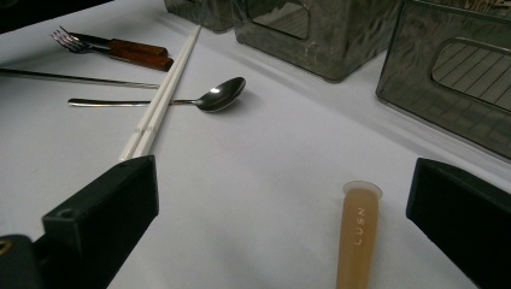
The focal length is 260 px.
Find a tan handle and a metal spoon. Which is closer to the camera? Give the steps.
Tan handle: at (359, 222), depth ≈ 13.1 cm
Metal spoon: at (222, 94), depth ≈ 22.0 cm
Depths: 13.1 < 22.0
Closer to the camera: tan handle
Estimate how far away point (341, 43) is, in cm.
21.2
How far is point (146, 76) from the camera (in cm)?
28.4
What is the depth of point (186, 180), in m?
0.180
